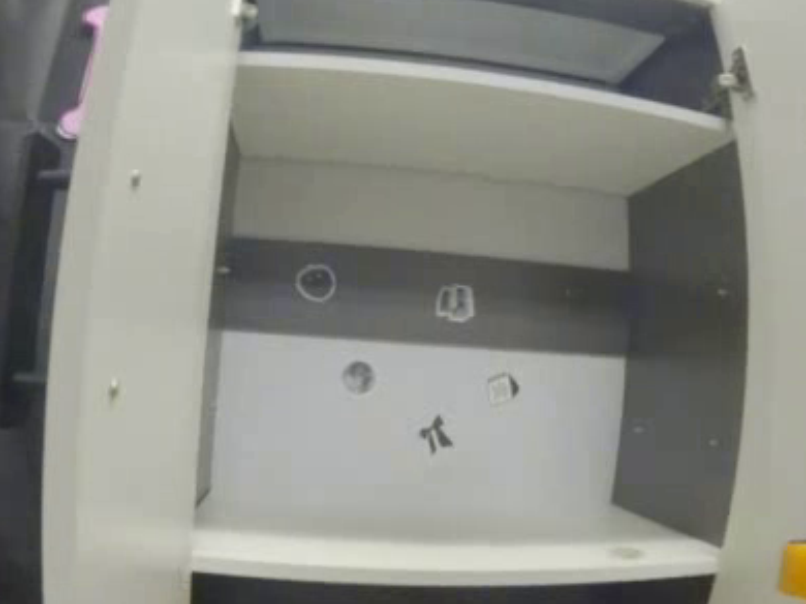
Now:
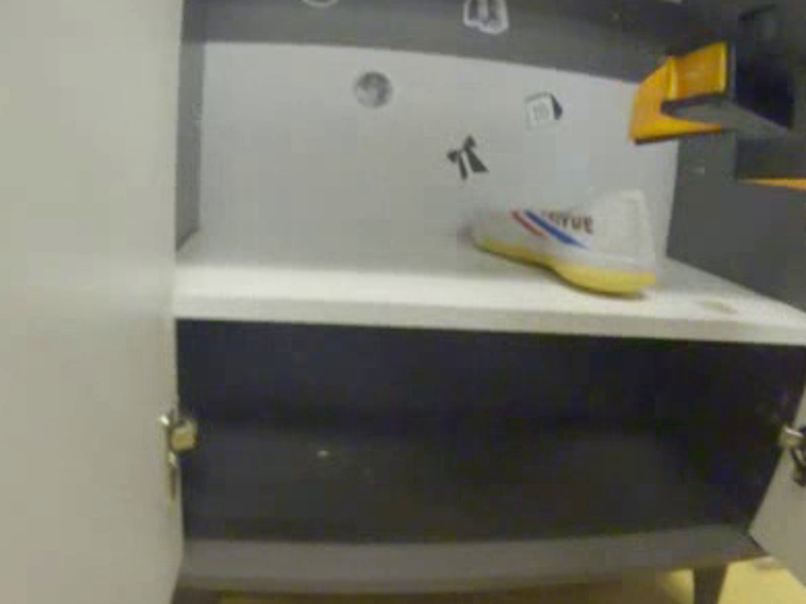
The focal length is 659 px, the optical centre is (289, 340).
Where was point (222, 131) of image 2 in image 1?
[232, 413]
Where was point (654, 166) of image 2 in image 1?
[599, 429]
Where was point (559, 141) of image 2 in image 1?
[514, 416]
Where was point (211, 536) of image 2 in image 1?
out of view
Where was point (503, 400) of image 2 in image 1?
out of view
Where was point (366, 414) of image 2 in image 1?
out of view
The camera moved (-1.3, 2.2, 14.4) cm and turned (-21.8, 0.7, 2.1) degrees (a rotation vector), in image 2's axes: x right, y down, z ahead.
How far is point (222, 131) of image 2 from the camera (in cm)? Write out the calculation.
Same point in image 1: (232, 413)
Lens distortion: too large to triangulate
Estimated depth ≈ 58.9 cm
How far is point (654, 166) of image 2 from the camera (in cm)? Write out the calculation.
Same point in image 1: (599, 429)
Lens distortion: too large to triangulate
Estimated depth ≈ 60.0 cm
